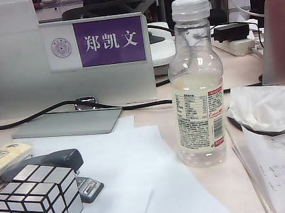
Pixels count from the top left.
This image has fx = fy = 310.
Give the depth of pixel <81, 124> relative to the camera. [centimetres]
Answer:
55.9
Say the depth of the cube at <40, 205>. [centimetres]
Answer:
28.6
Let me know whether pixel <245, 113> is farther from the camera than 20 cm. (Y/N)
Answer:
Y
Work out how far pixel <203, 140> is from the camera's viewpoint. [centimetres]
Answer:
37.9
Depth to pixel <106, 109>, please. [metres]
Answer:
0.605
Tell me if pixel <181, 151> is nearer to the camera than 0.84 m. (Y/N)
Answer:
Y
